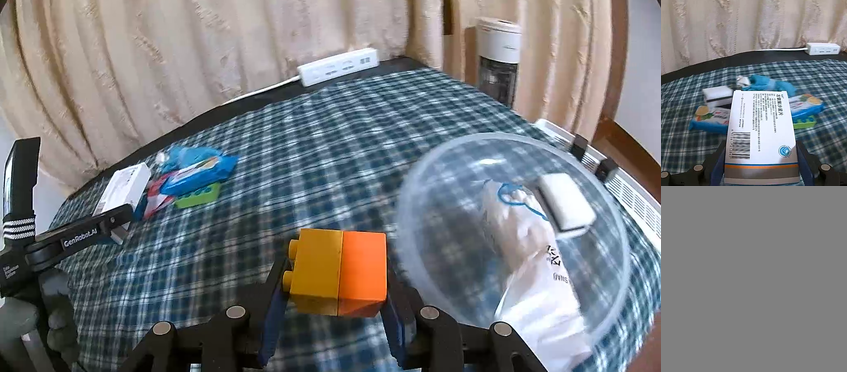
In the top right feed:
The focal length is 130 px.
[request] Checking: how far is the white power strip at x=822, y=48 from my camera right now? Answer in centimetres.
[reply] ~43.5 centimetres
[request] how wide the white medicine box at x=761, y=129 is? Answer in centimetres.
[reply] ~6.1 centimetres
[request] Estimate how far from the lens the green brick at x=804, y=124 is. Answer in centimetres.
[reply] ~20.6 centimetres
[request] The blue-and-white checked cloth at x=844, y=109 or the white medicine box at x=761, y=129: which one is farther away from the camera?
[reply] the blue-and-white checked cloth
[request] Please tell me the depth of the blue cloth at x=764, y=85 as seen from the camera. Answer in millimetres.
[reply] ~239 millimetres
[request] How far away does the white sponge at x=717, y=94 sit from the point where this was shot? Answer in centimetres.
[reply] ~22.0 centimetres
